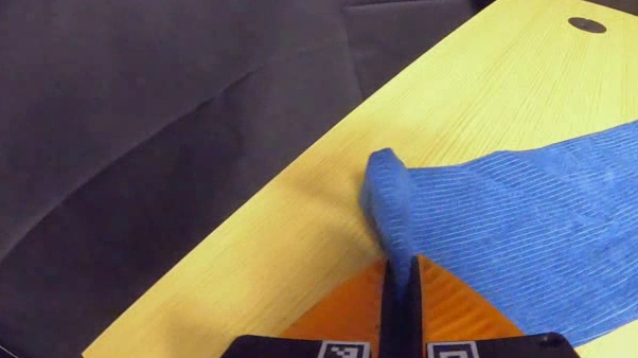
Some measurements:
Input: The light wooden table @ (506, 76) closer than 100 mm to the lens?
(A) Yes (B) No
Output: (B)
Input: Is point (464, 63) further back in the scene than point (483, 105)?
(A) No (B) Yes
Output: (B)
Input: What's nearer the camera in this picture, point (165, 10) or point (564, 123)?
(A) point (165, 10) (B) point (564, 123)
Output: (B)
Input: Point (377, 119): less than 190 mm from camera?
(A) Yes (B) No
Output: (B)
